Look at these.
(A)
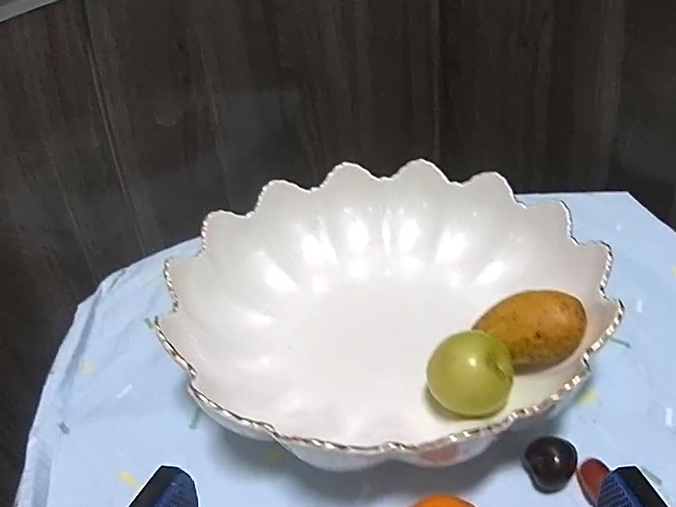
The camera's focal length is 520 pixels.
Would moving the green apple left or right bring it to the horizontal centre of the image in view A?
Left.

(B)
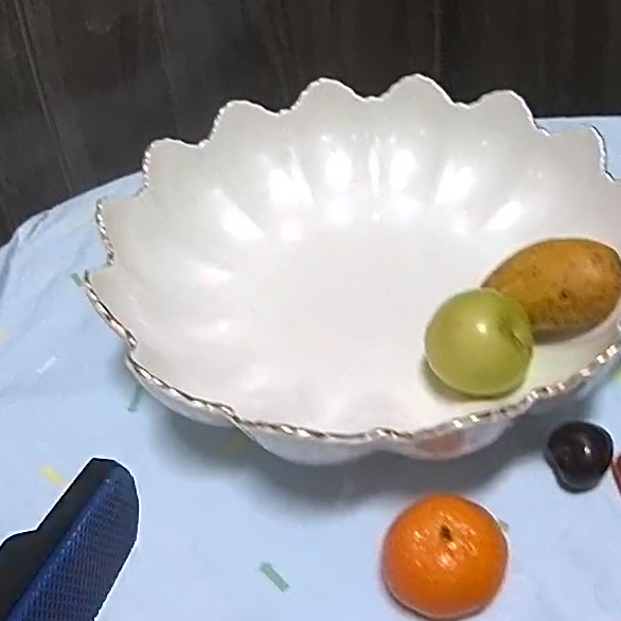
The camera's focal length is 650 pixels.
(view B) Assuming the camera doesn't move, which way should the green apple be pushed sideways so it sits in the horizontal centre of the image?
Left.

